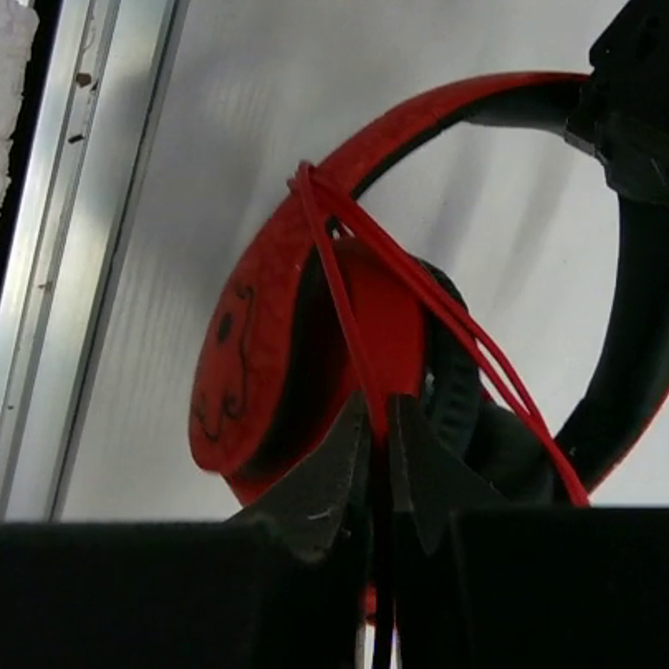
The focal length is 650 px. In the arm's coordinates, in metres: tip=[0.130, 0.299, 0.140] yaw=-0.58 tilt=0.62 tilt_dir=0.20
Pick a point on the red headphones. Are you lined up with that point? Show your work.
Red headphones: at (282, 343)
Spot straight below the gripper: (332, 329)
Error right in the image ≈ -0.014 m
Error up in the image ≈ -0.001 m
Image right, in the arm's axes = (cos(yaw), sin(yaw)) = (cos(-0.58), sin(-0.58)) = (0.836, -0.548)
Image up, in the arm's axes = (-sin(yaw), cos(yaw)) = (0.548, 0.836)
Move = error right * image right + error up * image up = -0.014 * (0.836, -0.548) + (-0.001) * (0.548, 0.836) = (-0.012, 0.007) m
Target = tip + move = (0.130, 0.299) + (-0.012, 0.007) = (0.118, 0.306) m
Length of the move = sqrt((-0.012)^2 + 0.007^2) = 0.014 m
Lined up (within 0.02 m)? 0.014 < 0.02, so yes
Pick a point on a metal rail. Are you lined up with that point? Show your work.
Metal rail: at (98, 173)
Spot straight below the gripper: (332, 329)
Error right in the image ≈ -0.042 m
Error up in the image ≈ 0.017 m
Image right, in the arm's axes = (cos(yaw), sin(yaw)) = (cos(-0.58), sin(-0.58)) = (0.836, -0.548)
Image up, in the arm's axes = (-sin(yaw), cos(yaw)) = (0.548, 0.836)
Move = error right * image right + error up * image up = -0.042 * (0.836, -0.548) + 0.017 * (0.548, 0.836) = (-0.026, 0.037) m
Target = tip + move = (0.130, 0.299) + (-0.026, 0.037) = (0.104, 0.336) m
Length of the move = sqrt((-0.026)^2 + 0.037^2) = 0.045 m
Lined up (within 0.02 m)? 0.045 >= 0.02, so no
